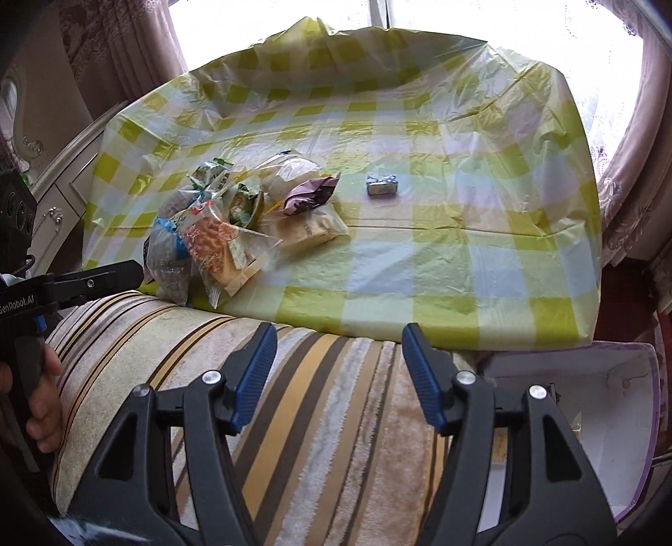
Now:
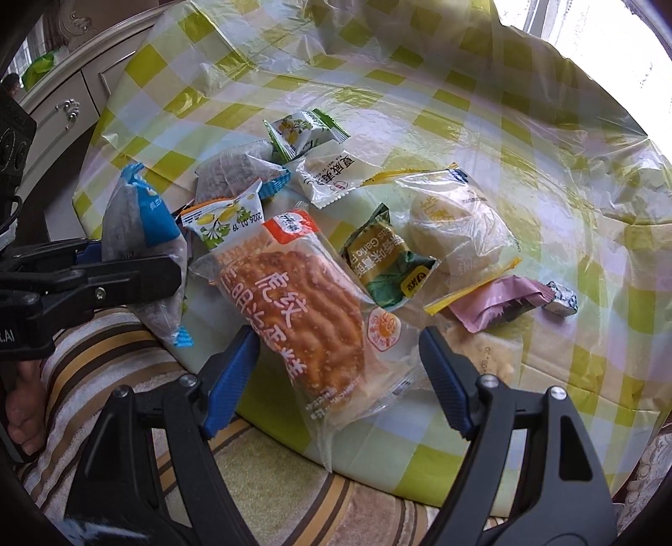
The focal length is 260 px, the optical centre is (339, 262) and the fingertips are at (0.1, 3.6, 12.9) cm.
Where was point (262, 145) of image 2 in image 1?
[187, 186]
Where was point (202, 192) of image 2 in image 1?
[163, 216]
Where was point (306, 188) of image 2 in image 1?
[209, 195]
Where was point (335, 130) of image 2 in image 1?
[225, 165]
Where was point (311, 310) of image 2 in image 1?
[206, 236]
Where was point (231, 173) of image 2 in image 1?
[175, 202]
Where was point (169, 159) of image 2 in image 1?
[142, 218]
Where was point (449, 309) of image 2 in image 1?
[279, 212]
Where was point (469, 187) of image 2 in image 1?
[287, 156]
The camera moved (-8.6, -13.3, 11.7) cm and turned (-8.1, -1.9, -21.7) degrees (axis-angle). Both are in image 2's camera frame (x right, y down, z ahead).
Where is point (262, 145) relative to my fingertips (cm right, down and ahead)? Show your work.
Same point in image 1: (187, 186)
Lens distortion: too large to triangulate
Depth ~ 18.6 cm
Right of the camera ~ -6.2 cm
Down from the camera ~ -9.3 cm
From the fingertips = (right, down, depth) - fingertips = (-6.2, -9.3, 18.6) - (0.1, 3.6, 12.9) = (-6.3, -12.9, 5.7) cm
Between the fingers? no
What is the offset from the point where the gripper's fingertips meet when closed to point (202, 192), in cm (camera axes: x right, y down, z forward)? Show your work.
Same point in image 1: (163, 216)
Lens distortion: too large to triangulate
Depth ~ 15.9 cm
Right of the camera ~ -9.6 cm
Down from the camera ~ -4.8 cm
From the fingertips = (right, down, depth) - fingertips = (-9.6, -4.8, 15.9) - (0.1, 3.6, 12.9) = (-9.7, -8.4, 3.0) cm
Between the fingers? no
